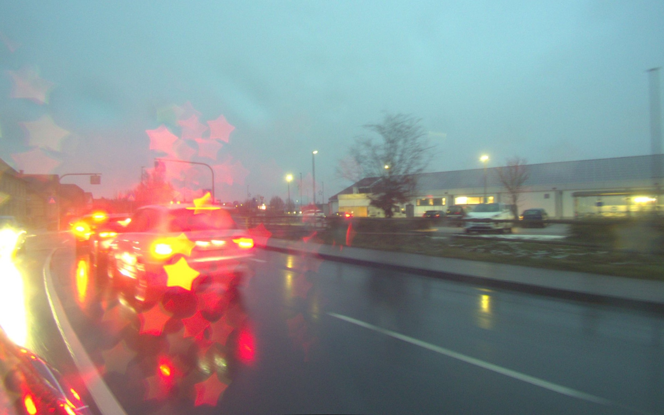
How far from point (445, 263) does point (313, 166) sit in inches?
799

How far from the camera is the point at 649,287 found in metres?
6.22

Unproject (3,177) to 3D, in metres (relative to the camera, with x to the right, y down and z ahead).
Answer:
(-39.18, -3.44, 41.81)

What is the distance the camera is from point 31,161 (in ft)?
110

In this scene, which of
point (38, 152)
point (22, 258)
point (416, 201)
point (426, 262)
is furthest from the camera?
point (38, 152)

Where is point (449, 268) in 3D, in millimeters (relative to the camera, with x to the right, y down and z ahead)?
(3625, 1784, 10186)

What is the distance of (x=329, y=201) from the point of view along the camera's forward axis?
2568 inches

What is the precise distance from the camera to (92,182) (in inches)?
1392

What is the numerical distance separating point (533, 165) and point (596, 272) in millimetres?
25897

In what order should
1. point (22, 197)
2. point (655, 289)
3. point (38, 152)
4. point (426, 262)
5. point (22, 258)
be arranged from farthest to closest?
point (22, 197), point (38, 152), point (22, 258), point (426, 262), point (655, 289)

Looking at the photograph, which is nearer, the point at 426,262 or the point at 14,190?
the point at 426,262

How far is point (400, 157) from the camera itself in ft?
69.9

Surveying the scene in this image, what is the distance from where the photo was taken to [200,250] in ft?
18.0

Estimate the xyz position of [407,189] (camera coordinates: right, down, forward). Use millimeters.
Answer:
(4788, -978, 20537)

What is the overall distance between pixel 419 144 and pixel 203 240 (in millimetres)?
16591

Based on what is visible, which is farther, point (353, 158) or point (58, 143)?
point (58, 143)

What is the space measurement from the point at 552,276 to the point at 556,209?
37417 mm

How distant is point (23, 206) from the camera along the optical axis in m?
53.2

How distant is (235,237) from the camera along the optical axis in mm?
5733

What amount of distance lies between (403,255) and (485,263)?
102 inches

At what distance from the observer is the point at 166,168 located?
3000 cm

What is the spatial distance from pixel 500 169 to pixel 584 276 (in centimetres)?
2669

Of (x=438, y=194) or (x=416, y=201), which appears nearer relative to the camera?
(x=416, y=201)
